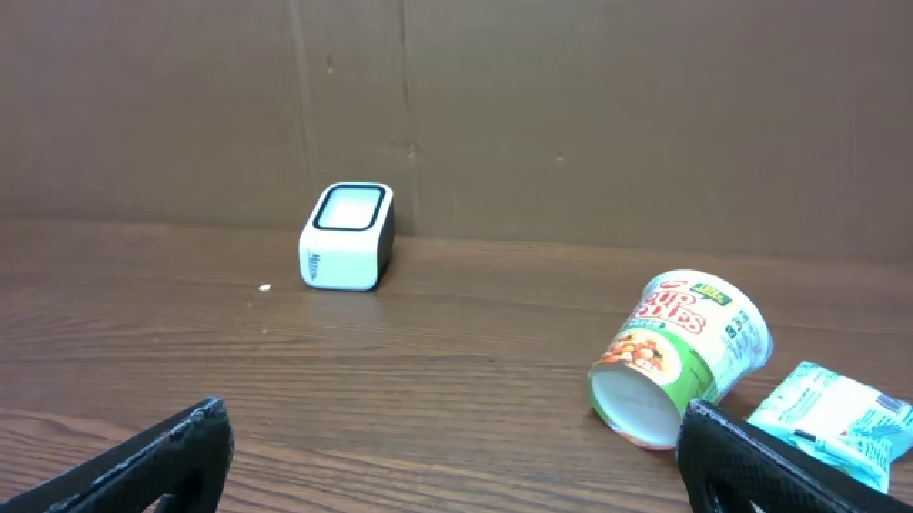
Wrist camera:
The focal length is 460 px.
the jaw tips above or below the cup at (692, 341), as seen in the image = below
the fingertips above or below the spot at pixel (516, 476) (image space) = above
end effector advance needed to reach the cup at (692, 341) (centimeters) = 17.8
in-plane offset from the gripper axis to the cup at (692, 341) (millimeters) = right 155 / down 104
